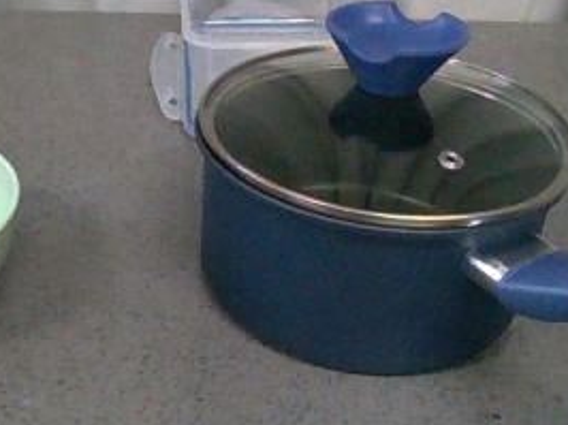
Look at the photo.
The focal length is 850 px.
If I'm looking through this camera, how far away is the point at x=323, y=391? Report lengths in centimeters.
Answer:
about 38.0 centimeters
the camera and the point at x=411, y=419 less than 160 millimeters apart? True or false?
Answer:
false
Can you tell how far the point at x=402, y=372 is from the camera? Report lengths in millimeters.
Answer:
about 391 millimeters
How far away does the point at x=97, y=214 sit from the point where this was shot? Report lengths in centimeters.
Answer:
about 47.9 centimeters
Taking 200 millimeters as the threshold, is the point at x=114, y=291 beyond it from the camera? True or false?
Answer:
true
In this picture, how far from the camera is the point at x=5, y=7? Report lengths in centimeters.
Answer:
about 76.4 centimeters
